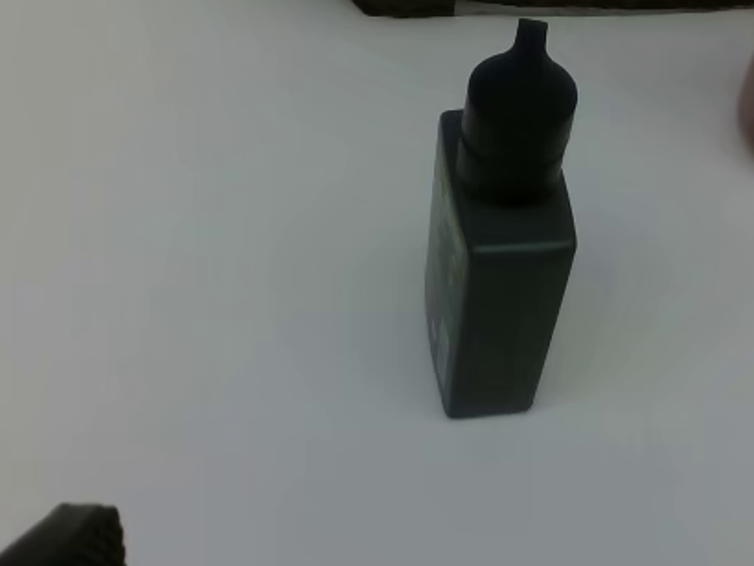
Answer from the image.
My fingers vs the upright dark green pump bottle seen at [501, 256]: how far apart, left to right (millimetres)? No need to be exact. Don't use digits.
right by eighteen millimetres
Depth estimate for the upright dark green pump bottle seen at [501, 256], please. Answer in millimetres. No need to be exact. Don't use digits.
three hundred thirty millimetres
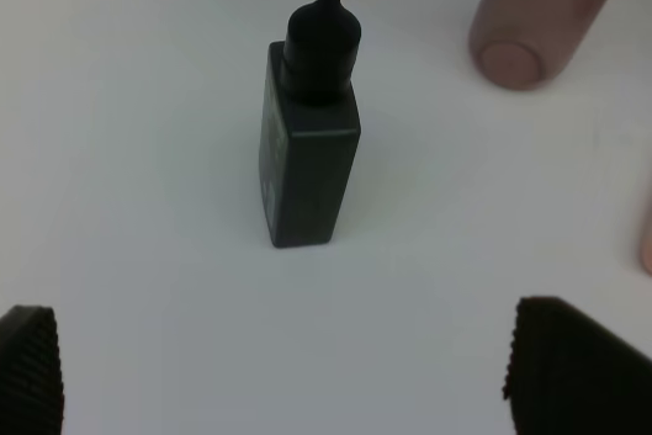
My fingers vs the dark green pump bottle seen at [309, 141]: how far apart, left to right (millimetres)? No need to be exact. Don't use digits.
right by eighteen millimetres
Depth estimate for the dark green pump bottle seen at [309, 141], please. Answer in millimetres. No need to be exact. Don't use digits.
three hundred thirty-one millimetres
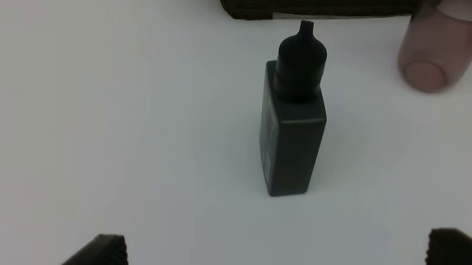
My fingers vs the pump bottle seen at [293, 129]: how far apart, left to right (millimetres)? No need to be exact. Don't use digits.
right by eighteen millimetres
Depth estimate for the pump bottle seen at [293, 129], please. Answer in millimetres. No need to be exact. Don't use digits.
three hundred thirty-three millimetres
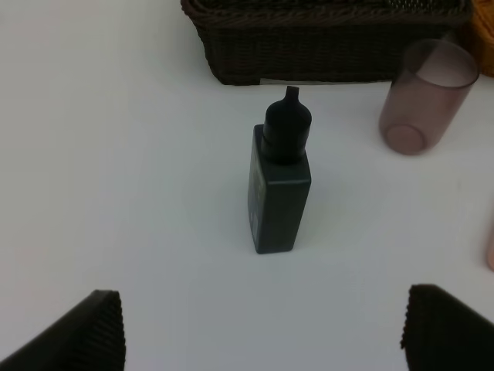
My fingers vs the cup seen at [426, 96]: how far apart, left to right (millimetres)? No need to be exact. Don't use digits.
right by one hundred fifty-seven millimetres
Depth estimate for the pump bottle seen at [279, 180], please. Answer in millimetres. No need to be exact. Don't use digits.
three hundred thirty millimetres
